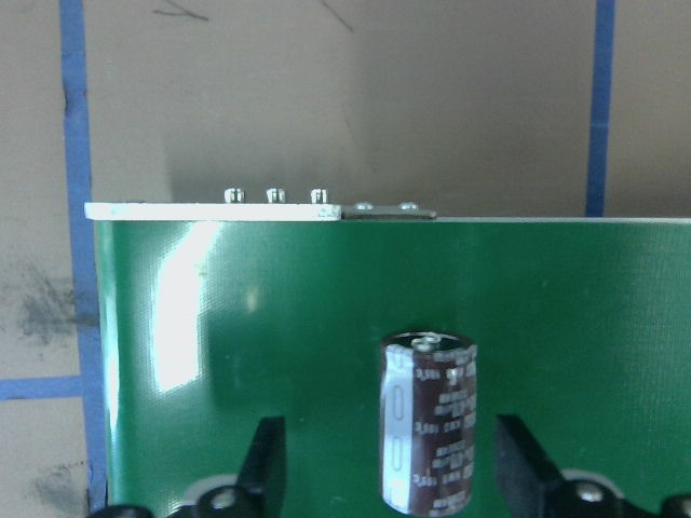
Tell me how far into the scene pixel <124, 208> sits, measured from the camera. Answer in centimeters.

approx. 15.6 cm

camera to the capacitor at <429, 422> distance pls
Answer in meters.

approx. 0.154 m

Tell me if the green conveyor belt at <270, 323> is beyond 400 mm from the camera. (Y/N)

N

